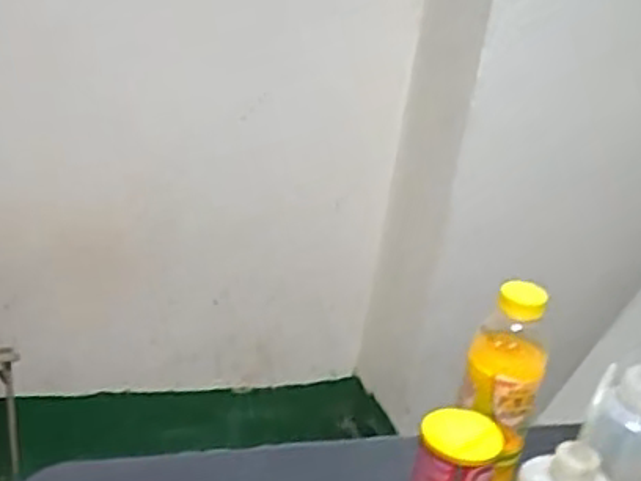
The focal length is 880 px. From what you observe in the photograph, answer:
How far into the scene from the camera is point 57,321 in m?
2.003

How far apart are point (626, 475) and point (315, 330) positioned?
1.285m

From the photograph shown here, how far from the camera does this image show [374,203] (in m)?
1.937

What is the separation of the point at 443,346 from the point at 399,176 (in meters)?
0.391

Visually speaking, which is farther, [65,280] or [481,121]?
[65,280]

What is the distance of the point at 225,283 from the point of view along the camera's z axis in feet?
6.496

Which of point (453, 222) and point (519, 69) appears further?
point (453, 222)

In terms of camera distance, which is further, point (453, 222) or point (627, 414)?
point (453, 222)

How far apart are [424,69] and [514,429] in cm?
101.6

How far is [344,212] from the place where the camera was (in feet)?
6.380

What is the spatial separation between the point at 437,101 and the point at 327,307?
0.557 m

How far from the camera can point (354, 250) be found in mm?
1987

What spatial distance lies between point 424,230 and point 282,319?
395 mm

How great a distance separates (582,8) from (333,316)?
2.779ft

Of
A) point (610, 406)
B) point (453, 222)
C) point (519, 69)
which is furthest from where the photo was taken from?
point (453, 222)

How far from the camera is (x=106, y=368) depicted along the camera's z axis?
2.014 metres

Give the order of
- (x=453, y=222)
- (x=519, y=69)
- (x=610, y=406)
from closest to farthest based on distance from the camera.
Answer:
(x=610, y=406), (x=519, y=69), (x=453, y=222)

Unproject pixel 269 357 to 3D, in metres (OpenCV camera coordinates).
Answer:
(-0.121, 0.275, 2.055)

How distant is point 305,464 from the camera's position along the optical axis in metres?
0.842

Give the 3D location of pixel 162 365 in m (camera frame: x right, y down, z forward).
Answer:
(-0.368, 0.291, 2.028)

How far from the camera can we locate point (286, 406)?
2005 millimetres

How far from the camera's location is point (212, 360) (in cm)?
204.1

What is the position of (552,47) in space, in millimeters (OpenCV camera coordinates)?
(420, -350, 1641)
